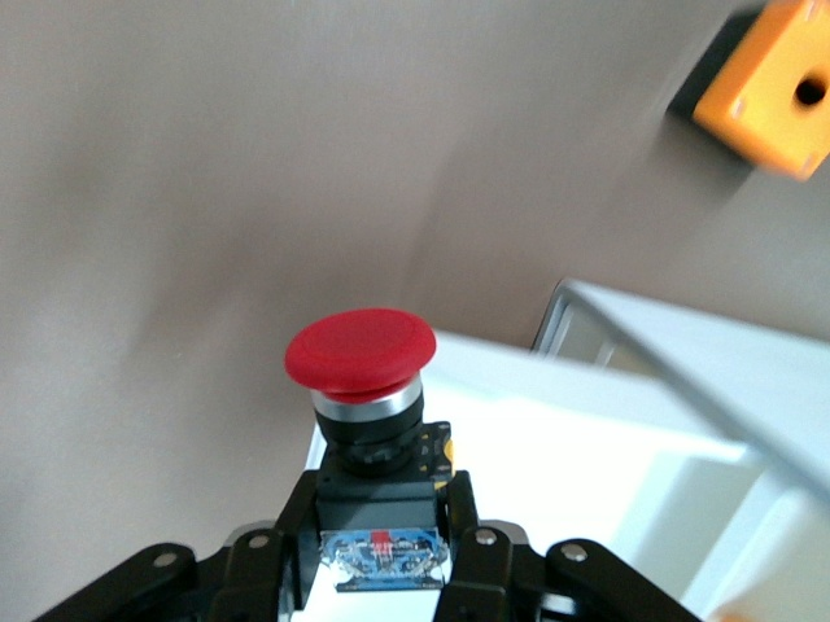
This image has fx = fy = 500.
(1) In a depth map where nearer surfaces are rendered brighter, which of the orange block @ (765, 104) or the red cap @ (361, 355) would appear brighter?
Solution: the red cap
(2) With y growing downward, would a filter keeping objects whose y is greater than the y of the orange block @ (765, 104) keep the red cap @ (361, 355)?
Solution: yes
